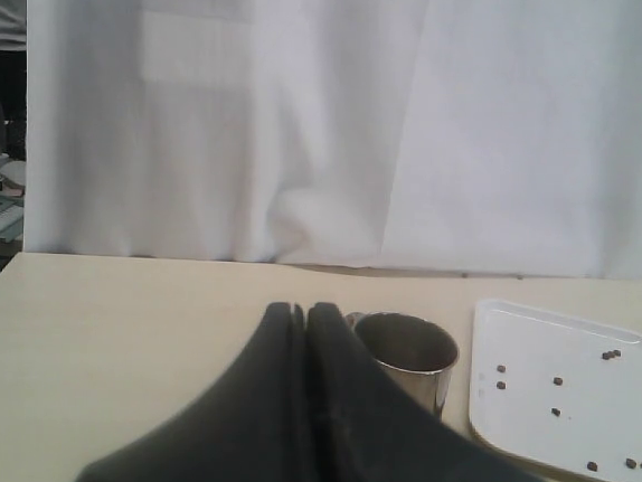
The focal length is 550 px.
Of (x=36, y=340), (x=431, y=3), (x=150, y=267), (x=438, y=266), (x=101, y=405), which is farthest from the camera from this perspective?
(x=438, y=266)

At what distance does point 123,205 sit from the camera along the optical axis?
65.5 centimetres

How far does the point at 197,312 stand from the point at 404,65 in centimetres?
36.0

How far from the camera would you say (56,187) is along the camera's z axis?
63.6 cm

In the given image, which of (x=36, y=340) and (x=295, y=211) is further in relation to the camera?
(x=295, y=211)

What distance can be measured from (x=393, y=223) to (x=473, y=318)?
0.149 metres

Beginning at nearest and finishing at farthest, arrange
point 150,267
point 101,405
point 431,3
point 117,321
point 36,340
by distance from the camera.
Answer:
point 101,405 → point 36,340 → point 117,321 → point 431,3 → point 150,267

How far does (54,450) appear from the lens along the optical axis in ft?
1.298

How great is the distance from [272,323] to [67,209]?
62.1 cm

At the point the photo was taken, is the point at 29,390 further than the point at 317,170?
No

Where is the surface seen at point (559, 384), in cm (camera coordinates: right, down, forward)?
(22.5, 13.5, 53.5)

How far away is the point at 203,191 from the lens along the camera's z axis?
0.659 metres

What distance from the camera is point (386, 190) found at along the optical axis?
2.222ft

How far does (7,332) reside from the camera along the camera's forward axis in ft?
1.693

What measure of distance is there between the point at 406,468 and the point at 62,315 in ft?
1.845

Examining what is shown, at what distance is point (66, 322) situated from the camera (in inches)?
21.35

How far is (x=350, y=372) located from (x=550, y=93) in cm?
67.7

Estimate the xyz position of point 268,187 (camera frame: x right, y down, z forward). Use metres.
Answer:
(-0.063, -0.065, 0.664)

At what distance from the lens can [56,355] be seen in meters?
0.495

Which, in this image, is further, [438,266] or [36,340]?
[438,266]

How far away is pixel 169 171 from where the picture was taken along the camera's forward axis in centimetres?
64.4

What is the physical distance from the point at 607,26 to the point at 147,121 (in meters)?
0.549

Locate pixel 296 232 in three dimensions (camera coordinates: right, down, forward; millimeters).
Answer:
(-30, -11, 687)
